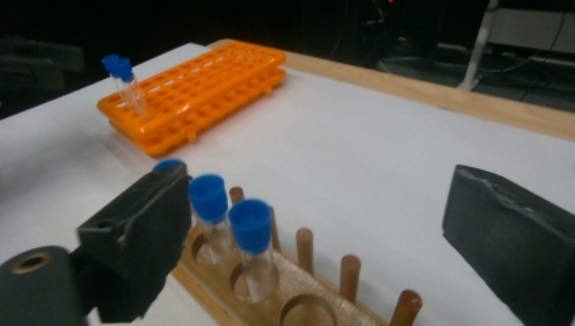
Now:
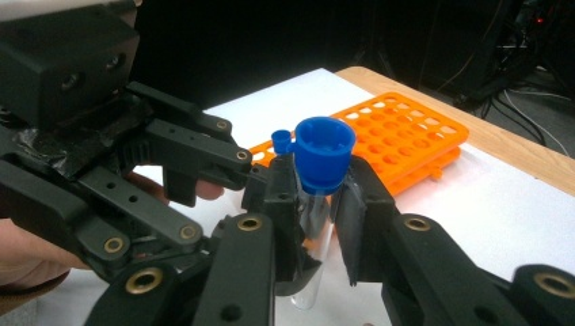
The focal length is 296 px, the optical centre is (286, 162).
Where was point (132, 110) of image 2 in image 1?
out of view
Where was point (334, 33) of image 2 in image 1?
[220, 27]
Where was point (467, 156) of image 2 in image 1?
[295, 78]
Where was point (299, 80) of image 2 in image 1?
[168, 54]
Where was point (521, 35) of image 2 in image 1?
[377, 12]
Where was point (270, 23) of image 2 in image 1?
[151, 23]
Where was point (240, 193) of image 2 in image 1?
[111, 137]
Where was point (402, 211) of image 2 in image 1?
[243, 119]
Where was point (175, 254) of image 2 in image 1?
out of view
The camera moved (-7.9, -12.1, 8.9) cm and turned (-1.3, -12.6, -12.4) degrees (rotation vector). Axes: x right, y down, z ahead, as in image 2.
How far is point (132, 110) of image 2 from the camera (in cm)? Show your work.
In image 1: out of view, so can't triangulate
Depth by eye: about 13.4 cm
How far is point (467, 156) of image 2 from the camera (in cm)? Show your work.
In image 1: (295, 78)
Lens distortion: small
Without the rotation = (295, 78) rotated by (1.3, 12.6, 12.4) degrees = (381, 79)
Shift in x = 381 - 467 = -86 px
Pixels from centre = 381 - 286 = 95 px
Depth = (focal length * move right - pixels from centre * move ahead) / shift = (296 * (-7.9) - 95 * 8.9) / (-86) = (-2338.4 - 845.5) / (-86) = -3183.9 / (-86) = 37.0 cm
